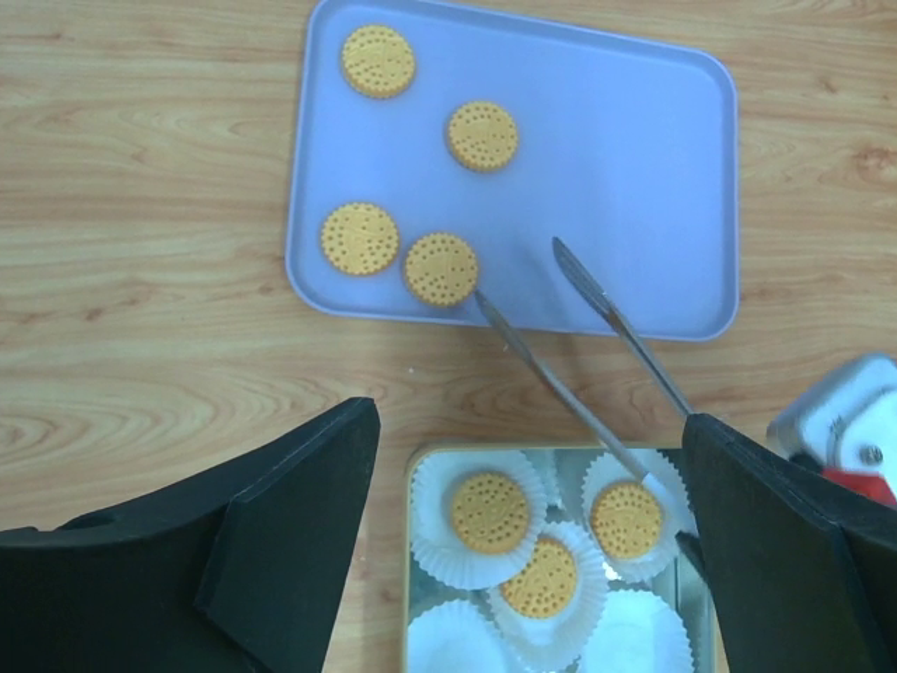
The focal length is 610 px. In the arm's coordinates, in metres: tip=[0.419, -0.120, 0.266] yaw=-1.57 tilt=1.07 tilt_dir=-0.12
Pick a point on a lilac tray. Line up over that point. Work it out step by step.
Lilac tray: at (628, 156)
Going straight down, the gripper lands at: (448, 438)
Gap right in the image ≈ 0.121 m
Gap up in the image ≈ 0.206 m
Image right, in the arm's axes = (cos(yaw), sin(yaw)) = (cos(-1.57), sin(-1.57)) = (0.001, -1.000)
Image up, in the arm's axes = (-sin(yaw), cos(yaw)) = (1.000, 0.001)
Move = gap right × image right + gap up × image up = 0.121 × (0.001, -1.000) + 0.206 × (1.000, 0.001) = (0.206, -0.121) m
Target = tip + move = (0.419, -0.120) + (0.206, -0.121) = (0.625, -0.241) m
Length of the move = √(0.206² + (-0.121)²) = 0.239 m
Lined up before the move (within 0.02 m)? 0.239 ≥ 0.02, so no
